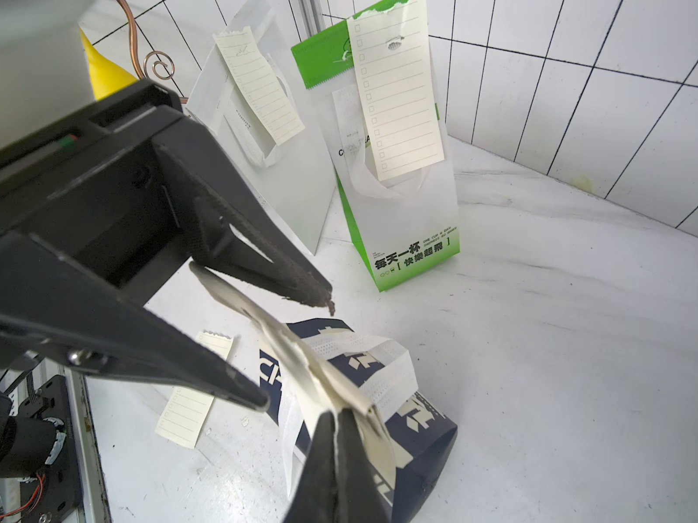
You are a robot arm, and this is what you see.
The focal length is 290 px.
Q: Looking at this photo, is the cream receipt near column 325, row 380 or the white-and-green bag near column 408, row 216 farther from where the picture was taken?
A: the white-and-green bag
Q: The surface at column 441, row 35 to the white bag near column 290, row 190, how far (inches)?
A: 12.6 in
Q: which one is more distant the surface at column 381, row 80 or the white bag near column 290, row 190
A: the white bag near column 290, row 190
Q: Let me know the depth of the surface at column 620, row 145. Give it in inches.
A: 14.5 in
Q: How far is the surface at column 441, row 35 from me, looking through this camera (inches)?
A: 17.6 in
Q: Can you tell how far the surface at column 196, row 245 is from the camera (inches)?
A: 5.2 in
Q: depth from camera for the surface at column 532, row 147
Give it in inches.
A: 17.7 in
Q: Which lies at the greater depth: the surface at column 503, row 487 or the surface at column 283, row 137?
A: the surface at column 283, row 137
